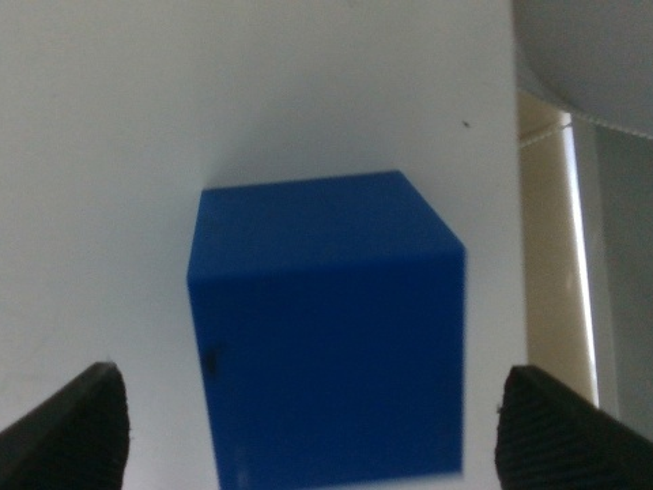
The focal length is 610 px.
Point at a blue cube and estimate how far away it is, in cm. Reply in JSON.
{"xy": [321, 320], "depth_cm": 11.2}
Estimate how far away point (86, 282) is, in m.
0.166
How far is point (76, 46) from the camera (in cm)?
14.7
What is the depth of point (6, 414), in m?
0.178
